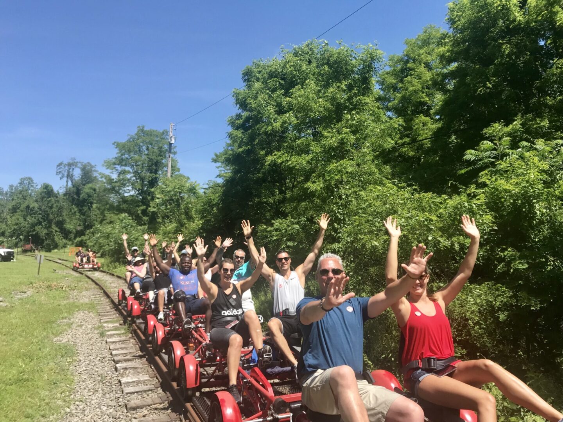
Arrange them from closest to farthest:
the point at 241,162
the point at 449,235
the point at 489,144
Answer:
the point at 449,235 → the point at 489,144 → the point at 241,162

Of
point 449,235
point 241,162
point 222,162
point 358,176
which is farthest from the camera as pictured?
point 222,162

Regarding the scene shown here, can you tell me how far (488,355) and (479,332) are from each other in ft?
1.15

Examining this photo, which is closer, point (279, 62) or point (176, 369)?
point (176, 369)

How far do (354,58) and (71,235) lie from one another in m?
74.5

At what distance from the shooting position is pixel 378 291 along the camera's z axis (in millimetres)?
7086

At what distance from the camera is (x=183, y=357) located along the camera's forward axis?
5891 millimetres

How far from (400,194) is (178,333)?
4875 millimetres

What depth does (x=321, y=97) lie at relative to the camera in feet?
46.9

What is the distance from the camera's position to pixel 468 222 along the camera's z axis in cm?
409

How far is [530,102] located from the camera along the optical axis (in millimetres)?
11523

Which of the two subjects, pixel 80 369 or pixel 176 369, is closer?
pixel 176 369

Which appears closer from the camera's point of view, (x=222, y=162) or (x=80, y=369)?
(x=80, y=369)

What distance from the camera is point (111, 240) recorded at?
3778 cm

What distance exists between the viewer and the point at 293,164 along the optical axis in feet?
41.1

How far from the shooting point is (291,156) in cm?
1348

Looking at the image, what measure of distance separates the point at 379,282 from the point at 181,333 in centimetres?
372

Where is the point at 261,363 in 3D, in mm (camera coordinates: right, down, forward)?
(-229, 1729, 4895)

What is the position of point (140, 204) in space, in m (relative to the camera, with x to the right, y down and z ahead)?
(-15.14, -0.65, 46.19)

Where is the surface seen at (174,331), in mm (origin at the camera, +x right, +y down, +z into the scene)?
(-1991, 2231, 8000)

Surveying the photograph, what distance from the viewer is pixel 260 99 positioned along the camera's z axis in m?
18.3

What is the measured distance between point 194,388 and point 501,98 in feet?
35.9

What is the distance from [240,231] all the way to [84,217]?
69495mm
